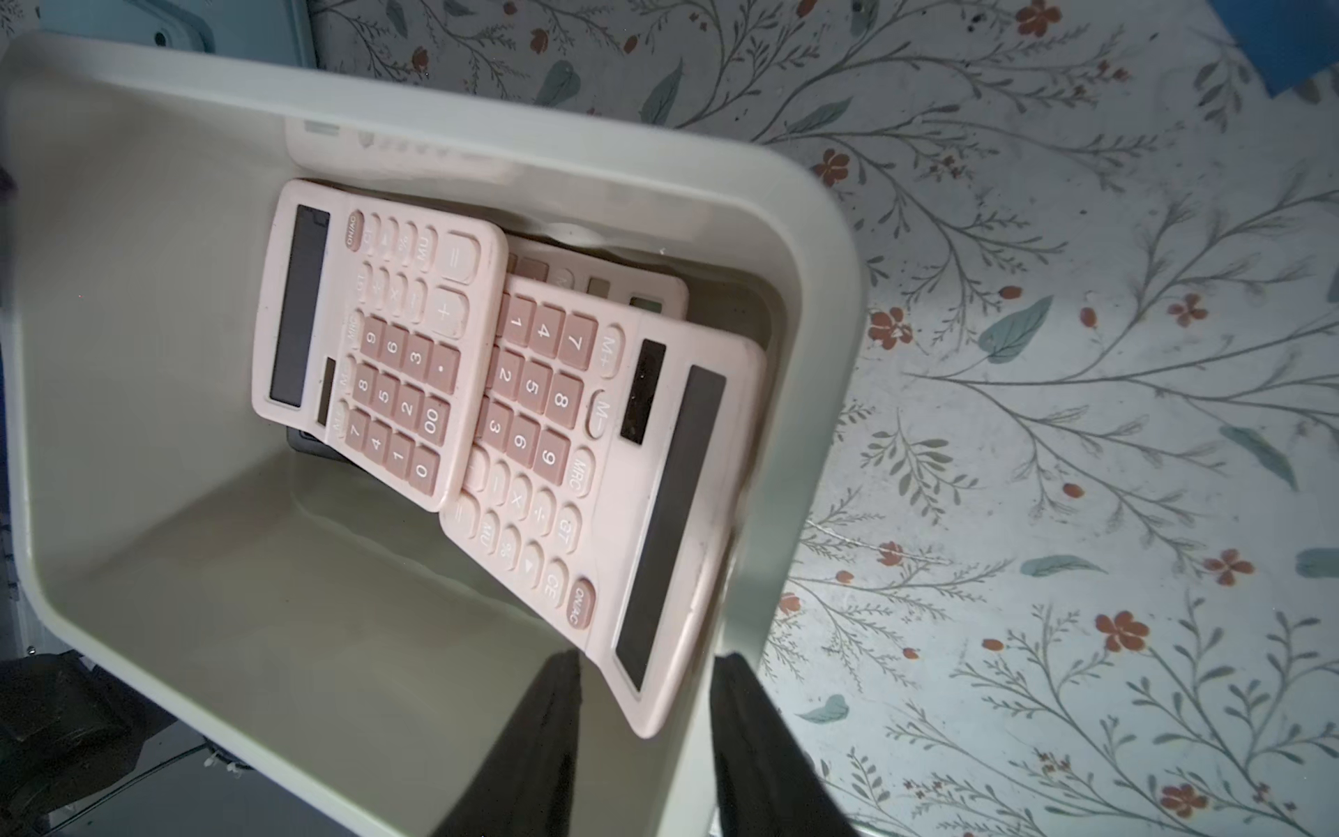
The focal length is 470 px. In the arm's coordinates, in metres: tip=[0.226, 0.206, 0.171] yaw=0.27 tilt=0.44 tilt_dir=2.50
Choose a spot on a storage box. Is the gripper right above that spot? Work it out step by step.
Storage box: at (825, 239)
Where the gripper would land: (699, 560)
Error right in the picture ≈ 0.030 m
Error up in the picture ≈ 0.082 m
Picture right, in the arm's axes = (cos(yaw), sin(yaw)) = (cos(0.27), sin(0.27)) = (0.964, 0.267)
Picture up, in the arm's axes = (-sin(yaw), cos(yaw)) = (-0.267, 0.964)
Move = error right * picture right + error up * picture up = 0.030 * (0.964, 0.267) + 0.082 * (-0.267, 0.964) = (0.007, 0.087) m
Goal = tip + move = (0.226, 0.206) + (0.007, 0.087) = (0.233, 0.293) m
Length of the move = sqrt(0.007^2 + 0.087^2) = 0.087 m
Lined up (within 0.02 m)? 0.087 >= 0.02, so no
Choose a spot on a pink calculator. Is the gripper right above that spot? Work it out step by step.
Pink calculator: at (376, 349)
Where the gripper would land: (699, 560)
Error right in the picture ≈ -0.157 m
Error up in the picture ≈ 0.060 m
Picture right, in the arm's axes = (cos(yaw), sin(yaw)) = (cos(0.27), sin(0.27)) = (0.964, 0.267)
Picture up, in the arm's axes = (-sin(yaw), cos(yaw)) = (-0.267, 0.964)
Move = error right * picture right + error up * picture up = -0.157 * (0.964, 0.267) + 0.060 * (-0.267, 0.964) = (-0.167, 0.016) m
Goal = tip + move = (0.226, 0.206) + (-0.167, 0.016) = (0.059, 0.222) m
Length of the move = sqrt((-0.167)^2 + 0.016^2) = 0.168 m
Lined up (within 0.02 m)? 0.168 >= 0.02, so no
